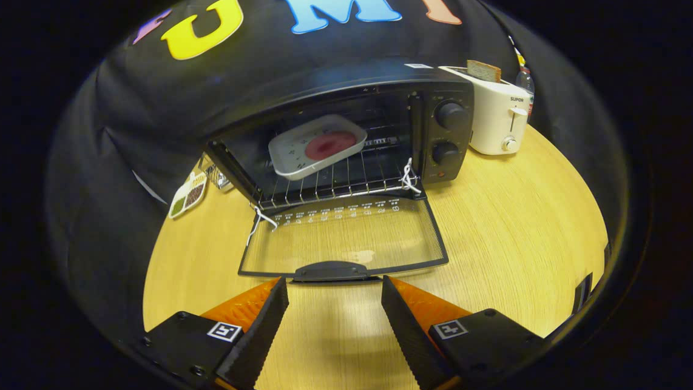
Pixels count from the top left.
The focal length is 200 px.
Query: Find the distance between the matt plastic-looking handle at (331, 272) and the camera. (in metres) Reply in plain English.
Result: The depth is 0.203 meters.
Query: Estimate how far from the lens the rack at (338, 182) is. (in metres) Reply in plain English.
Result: 0.283 meters, roughly.
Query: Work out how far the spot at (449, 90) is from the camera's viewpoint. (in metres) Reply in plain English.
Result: Estimated at 0.156 meters.
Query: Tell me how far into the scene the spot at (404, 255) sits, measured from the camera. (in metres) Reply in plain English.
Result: Estimated at 0.224 meters.
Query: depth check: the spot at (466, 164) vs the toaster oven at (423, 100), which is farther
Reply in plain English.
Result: The spot at (466, 164).
